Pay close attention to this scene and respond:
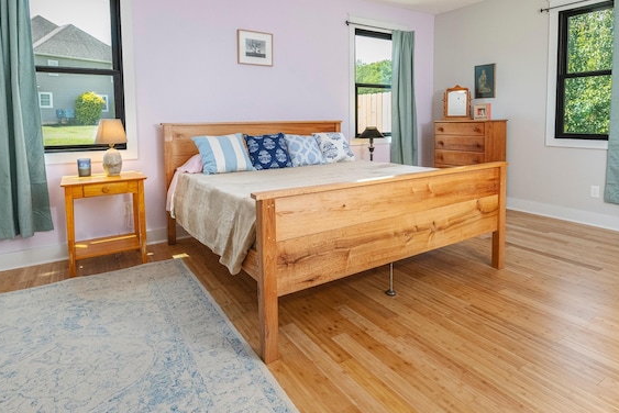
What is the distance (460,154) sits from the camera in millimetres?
4998

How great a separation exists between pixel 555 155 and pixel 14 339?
4.83 meters

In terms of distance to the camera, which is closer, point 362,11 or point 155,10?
point 155,10

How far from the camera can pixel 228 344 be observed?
2.13 m

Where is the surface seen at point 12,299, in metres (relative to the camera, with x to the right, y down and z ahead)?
(-1.84, 0.57, 2.72)

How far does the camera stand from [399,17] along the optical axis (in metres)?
5.28

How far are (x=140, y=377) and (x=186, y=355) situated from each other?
0.22 meters

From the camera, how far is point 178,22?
380 cm

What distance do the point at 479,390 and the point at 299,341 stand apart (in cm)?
86

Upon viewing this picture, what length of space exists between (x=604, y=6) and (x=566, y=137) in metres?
1.26

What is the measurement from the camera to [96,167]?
3582mm

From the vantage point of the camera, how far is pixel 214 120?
409cm

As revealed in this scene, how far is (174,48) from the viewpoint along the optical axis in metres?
3.81

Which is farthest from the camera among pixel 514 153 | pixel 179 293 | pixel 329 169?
pixel 514 153

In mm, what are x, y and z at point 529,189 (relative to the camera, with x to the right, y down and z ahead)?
(2486, -193, 4769)

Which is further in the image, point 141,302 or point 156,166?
point 156,166

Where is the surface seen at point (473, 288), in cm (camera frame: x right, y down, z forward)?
(105, 53, 273)

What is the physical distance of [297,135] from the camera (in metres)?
4.16

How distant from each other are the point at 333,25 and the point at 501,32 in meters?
1.93

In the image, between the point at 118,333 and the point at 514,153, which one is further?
the point at 514,153

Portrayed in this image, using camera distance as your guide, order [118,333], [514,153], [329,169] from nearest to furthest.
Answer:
[118,333] → [329,169] → [514,153]

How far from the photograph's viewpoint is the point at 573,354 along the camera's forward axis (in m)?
1.95

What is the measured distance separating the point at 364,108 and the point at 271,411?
13.7 ft
